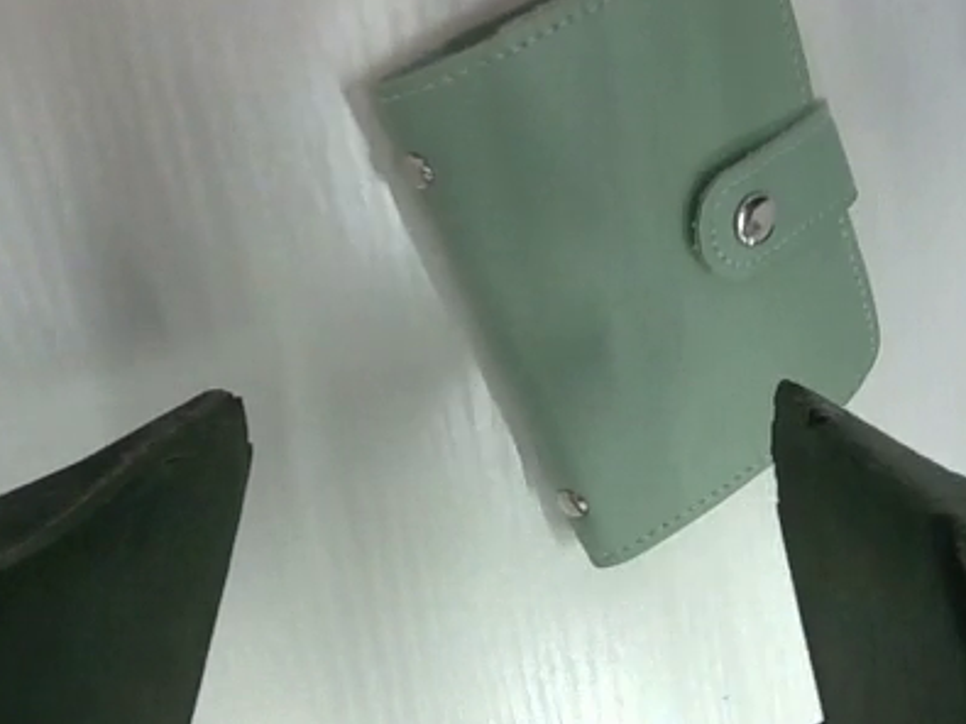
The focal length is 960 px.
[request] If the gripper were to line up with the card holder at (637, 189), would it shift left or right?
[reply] right
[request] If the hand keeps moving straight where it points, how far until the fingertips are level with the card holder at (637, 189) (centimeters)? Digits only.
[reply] 4.2
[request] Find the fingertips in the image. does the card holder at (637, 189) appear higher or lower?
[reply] higher
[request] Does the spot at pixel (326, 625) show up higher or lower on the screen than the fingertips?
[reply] lower
